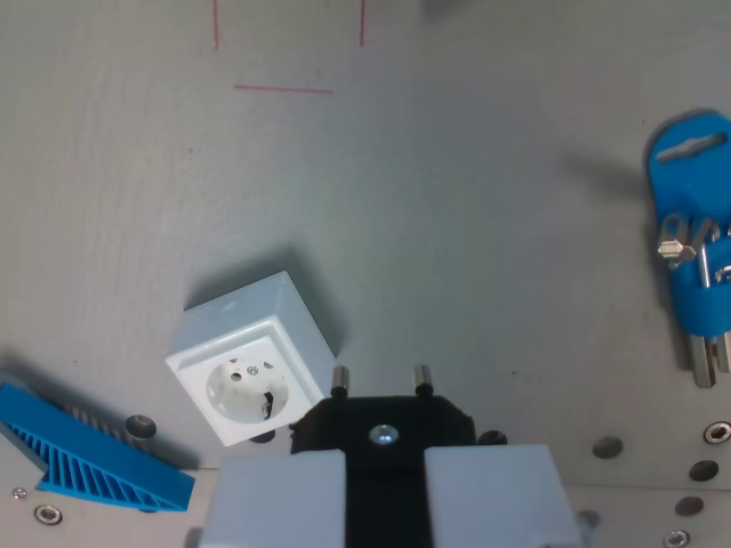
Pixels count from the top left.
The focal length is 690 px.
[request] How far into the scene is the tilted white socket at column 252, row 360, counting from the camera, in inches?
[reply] It's about 13.9 in away.
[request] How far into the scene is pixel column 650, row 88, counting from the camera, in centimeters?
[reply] About 32.5 cm.
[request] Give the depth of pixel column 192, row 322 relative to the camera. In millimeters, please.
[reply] Estimated at 359 mm.
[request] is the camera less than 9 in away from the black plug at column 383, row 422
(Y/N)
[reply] Y
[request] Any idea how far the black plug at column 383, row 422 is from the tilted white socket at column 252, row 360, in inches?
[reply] approx 9.6 in
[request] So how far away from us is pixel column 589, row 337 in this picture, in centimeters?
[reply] I'd estimate 38.5 cm.
